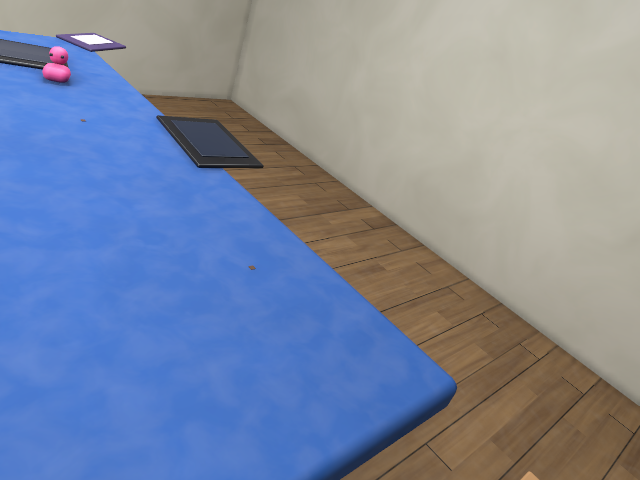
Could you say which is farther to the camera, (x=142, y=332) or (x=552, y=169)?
(x=552, y=169)

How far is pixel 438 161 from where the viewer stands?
97.52 inches

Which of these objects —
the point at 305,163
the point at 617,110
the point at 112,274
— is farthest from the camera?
the point at 305,163

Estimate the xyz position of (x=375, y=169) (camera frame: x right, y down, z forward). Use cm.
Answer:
(31.4, -39.8, 277.7)

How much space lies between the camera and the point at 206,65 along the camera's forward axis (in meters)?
3.396

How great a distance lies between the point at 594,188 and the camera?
1.978m

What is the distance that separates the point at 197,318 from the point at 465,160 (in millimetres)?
2049

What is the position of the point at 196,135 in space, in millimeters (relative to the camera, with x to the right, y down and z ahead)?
(-245, -208, 976)

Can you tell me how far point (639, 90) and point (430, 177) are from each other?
964 millimetres

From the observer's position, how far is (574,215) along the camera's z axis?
2047mm

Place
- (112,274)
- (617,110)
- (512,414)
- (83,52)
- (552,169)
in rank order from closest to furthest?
(112,274), (83,52), (512,414), (617,110), (552,169)

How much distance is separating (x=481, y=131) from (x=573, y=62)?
0.463 m

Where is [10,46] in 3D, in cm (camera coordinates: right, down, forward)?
(-67.7, -42.3, 107.5)

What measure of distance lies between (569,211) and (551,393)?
29.41 inches

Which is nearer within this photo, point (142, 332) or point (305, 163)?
point (142, 332)

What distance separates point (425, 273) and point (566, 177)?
737mm

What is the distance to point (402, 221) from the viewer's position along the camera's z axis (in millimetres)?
2693

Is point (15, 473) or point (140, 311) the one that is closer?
point (15, 473)

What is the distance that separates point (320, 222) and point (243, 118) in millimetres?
1328

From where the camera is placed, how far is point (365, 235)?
8.193 feet

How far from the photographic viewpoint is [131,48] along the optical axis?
3008 mm

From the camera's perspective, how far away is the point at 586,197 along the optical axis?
200.4 centimetres

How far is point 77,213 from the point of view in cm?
66.0
